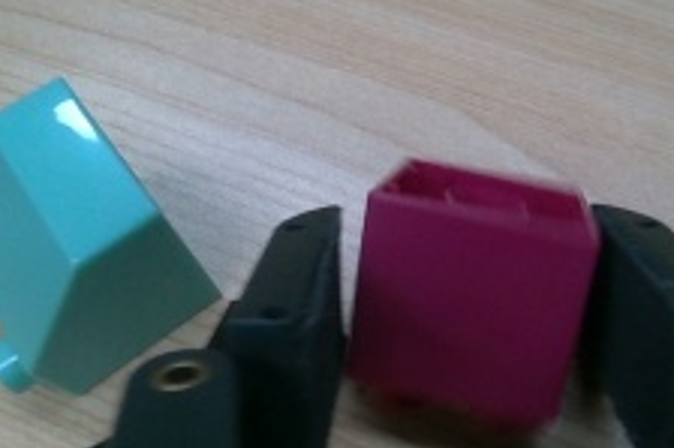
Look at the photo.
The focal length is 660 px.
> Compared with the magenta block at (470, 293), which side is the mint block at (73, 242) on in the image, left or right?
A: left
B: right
A
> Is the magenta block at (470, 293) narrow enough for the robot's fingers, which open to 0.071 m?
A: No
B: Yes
B
